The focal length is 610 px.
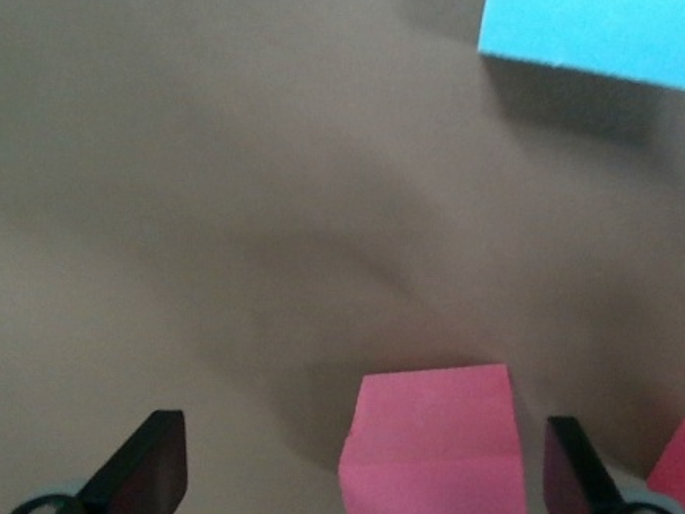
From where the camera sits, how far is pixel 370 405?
0.225 meters

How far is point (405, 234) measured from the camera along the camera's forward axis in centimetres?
23.3

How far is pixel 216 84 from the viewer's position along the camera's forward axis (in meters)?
0.229

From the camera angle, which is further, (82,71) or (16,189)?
(16,189)

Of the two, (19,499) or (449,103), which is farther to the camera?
(19,499)

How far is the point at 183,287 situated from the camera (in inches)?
10.24

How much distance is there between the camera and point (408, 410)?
21.7 cm

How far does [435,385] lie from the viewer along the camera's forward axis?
0.231m

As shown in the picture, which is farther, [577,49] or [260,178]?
[260,178]

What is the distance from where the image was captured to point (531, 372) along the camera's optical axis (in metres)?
0.242

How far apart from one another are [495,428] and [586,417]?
2.64 inches

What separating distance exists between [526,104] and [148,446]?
0.520 ft

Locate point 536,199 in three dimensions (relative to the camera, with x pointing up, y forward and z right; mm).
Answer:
(21, 218, 71)

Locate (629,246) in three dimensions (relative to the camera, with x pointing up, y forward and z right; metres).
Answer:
(0.004, 0.217, 0.106)

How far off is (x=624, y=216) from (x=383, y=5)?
0.115 metres

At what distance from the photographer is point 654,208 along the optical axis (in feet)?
0.691

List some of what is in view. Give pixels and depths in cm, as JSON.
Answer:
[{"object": "red cube", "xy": [432, 470], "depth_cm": 18.7}]

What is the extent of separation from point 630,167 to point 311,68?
12.1cm
